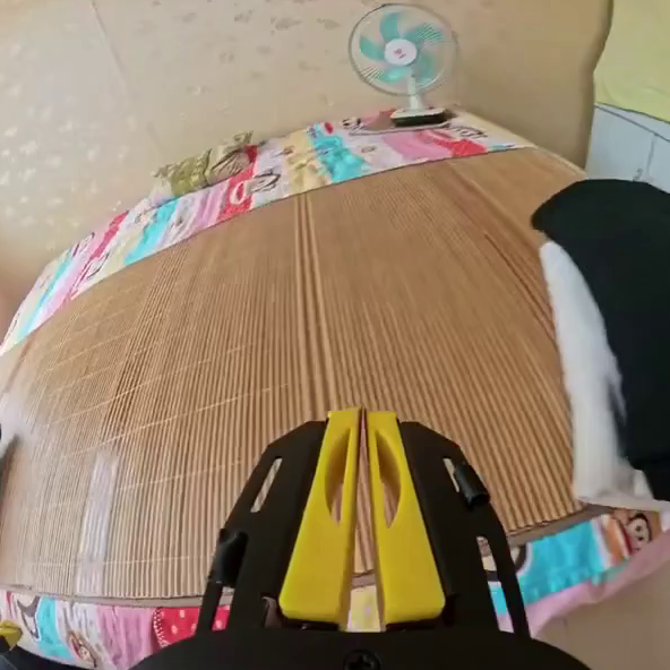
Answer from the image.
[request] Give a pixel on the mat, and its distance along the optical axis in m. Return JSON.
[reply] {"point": [293, 344], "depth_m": 0.49}
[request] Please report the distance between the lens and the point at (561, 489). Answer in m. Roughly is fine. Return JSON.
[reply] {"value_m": 0.25}
